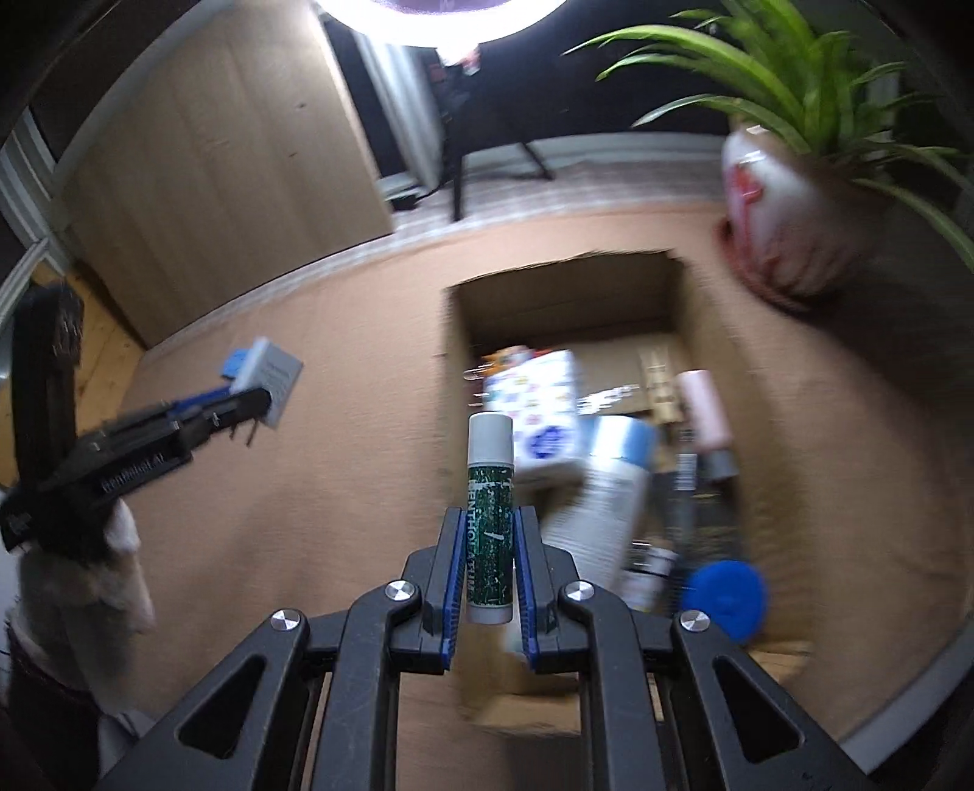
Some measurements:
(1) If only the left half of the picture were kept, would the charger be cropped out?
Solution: no
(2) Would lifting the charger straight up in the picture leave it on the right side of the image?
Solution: no
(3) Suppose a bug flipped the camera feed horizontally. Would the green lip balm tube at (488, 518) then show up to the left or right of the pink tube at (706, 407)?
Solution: right
